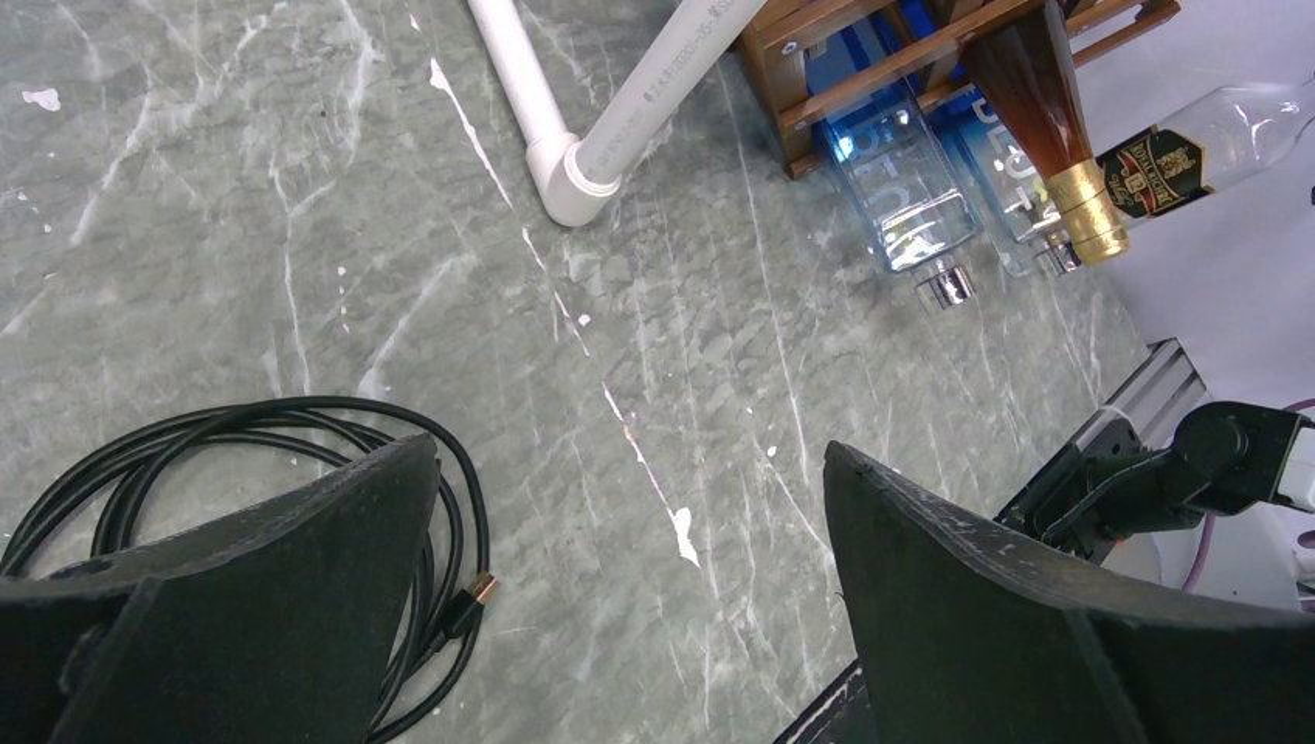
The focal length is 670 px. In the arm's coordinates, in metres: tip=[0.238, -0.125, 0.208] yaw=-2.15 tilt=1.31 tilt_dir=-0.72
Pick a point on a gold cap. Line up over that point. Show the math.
Gold cap: pixel (1080, 194)
Going straight down, the gripper lands at: (452, 552)
Offset right in the image ≈ 0.332 m
Offset up in the image ≈ 0.227 m
Image right, in the arm's axes = (cos(yaw), sin(yaw)) = (cos(-2.15), sin(-2.15)) = (-0.547, -0.837)
Image up, in the arm's axes = (-sin(yaw), cos(yaw)) = (0.837, -0.547)
Move = offset right × image right + offset up × image up = 0.332 × (-0.547, -0.837) + 0.227 × (0.837, -0.547) = (0.008, -0.402) m
New position = tip + move = (0.238, -0.125) + (0.008, -0.402) = (0.246, -0.527) m
Distance to move = √(0.008² + (-0.402)²) = 0.402 m
Lined up to begin with (within 0.02 m)? 0.402 ≥ 0.02, so no
